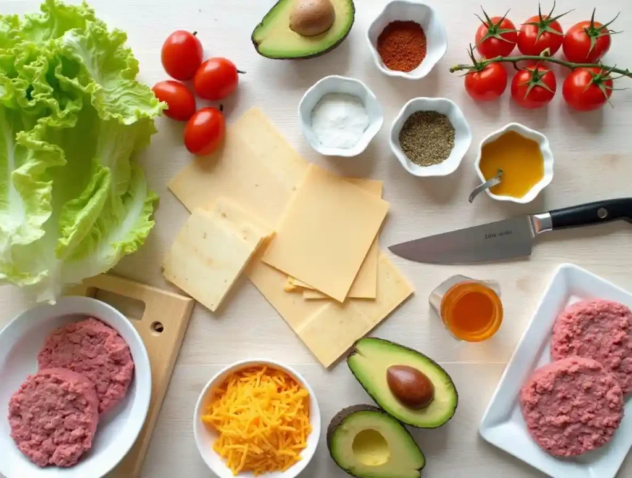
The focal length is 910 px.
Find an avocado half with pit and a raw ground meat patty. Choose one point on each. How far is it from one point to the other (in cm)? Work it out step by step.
Avocado half with pit: pixel (381, 390), depth: about 79.5 cm
Raw ground meat patty: pixel (572, 406), depth: about 80.0 cm
Difference in the image plane: about 16.9 cm
Depth difference = 80.0 - 79.5 = 0.5 cm
Straight-line distance = sqrt(difference in the image plane^2 + depth difference^2) = sqrt(16.9^2 + 0.5^2) = 16.9 cm
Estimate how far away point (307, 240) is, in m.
0.838
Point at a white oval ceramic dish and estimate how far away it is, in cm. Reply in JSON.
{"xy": [458, 135], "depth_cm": 82.8}
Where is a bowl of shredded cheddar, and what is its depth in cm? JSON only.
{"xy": [257, 421], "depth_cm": 78.4}
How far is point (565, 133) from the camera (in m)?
0.849
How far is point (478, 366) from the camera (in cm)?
83.9
